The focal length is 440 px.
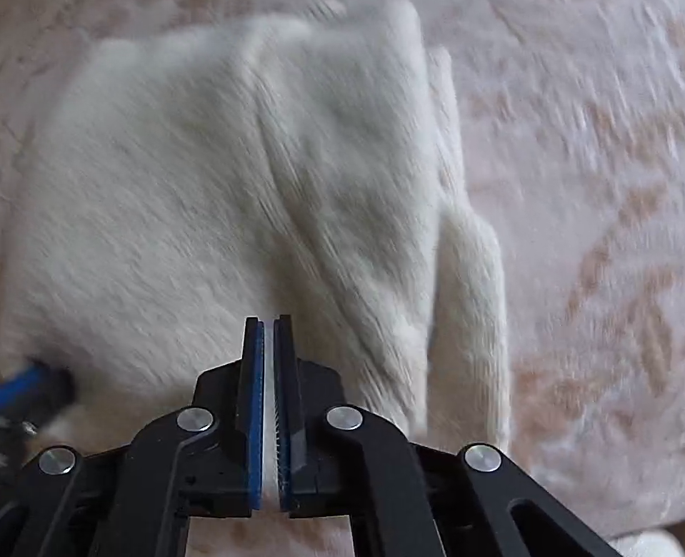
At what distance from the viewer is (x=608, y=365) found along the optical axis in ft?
0.74

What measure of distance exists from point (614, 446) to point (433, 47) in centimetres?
29.2

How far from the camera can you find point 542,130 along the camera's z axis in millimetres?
269

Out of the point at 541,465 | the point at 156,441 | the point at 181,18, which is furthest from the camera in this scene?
the point at 181,18

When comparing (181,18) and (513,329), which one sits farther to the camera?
(181,18)

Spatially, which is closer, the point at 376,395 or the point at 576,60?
the point at 376,395

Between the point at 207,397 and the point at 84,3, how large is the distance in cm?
63.4

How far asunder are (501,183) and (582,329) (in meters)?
0.10

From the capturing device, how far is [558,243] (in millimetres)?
246

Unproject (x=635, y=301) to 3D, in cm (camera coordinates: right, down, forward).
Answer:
(18.1, 2.0, 23.0)

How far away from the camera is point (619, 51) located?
257 mm

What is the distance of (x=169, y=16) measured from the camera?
38.4 centimetres

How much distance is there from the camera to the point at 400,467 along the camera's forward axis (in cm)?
7.5

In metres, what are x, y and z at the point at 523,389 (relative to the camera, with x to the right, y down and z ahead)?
(0.102, 0.063, 0.229)

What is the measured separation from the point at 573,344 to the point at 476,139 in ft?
0.47

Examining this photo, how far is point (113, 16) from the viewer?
1.370 ft

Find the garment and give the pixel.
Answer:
(195,186)

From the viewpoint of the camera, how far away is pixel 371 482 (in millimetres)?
71
